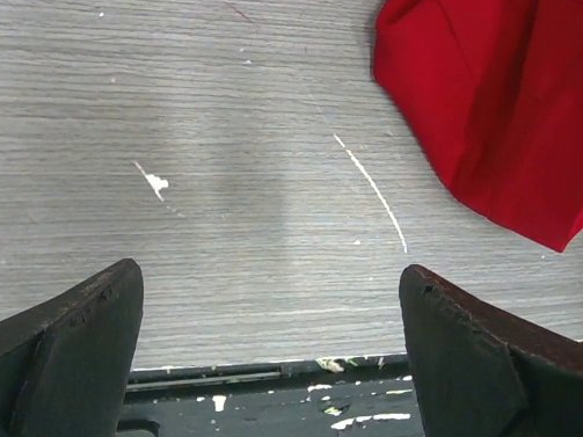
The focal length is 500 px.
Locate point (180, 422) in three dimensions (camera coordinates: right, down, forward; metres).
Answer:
(-0.061, 0.111, 0.270)

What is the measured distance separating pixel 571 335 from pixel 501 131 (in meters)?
0.166

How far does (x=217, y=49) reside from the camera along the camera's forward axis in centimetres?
24.7

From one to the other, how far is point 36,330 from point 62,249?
171 millimetres

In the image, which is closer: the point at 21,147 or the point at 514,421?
the point at 514,421

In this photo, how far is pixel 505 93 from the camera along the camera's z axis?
24.9 cm

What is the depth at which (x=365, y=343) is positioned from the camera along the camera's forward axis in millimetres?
292

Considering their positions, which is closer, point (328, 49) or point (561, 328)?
point (328, 49)

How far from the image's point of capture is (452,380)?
0.101 meters

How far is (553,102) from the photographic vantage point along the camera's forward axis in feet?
0.703

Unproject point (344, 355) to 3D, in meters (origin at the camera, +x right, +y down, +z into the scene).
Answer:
(0.031, 0.079, 0.290)

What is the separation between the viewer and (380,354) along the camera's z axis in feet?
0.971

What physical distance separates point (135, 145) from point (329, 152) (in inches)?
3.97

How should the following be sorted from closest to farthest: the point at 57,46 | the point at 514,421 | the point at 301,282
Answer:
the point at 514,421
the point at 57,46
the point at 301,282

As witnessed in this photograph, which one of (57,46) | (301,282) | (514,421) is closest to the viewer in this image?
(514,421)

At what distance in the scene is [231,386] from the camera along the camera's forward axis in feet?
0.907

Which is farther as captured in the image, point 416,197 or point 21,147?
point 416,197

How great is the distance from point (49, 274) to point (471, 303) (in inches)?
8.18

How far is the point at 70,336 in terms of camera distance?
0.309ft

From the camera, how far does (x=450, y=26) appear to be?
240 mm

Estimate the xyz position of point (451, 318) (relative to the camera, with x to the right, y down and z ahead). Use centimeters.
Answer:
(3.2, 2.0, 10.2)

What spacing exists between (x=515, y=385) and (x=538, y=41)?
7.62 inches

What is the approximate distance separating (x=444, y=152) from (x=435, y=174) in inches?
0.67
